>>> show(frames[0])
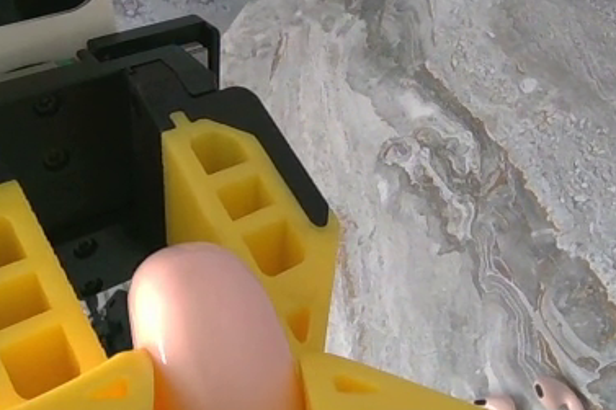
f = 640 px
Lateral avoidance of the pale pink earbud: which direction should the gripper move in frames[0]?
left
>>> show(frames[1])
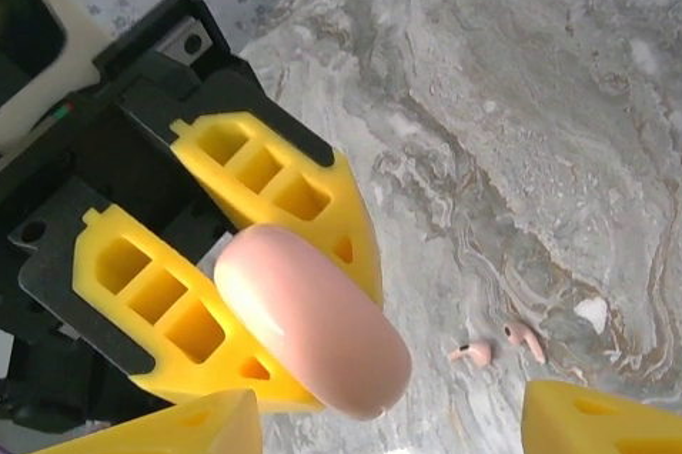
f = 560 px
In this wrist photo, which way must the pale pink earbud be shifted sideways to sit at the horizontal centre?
left
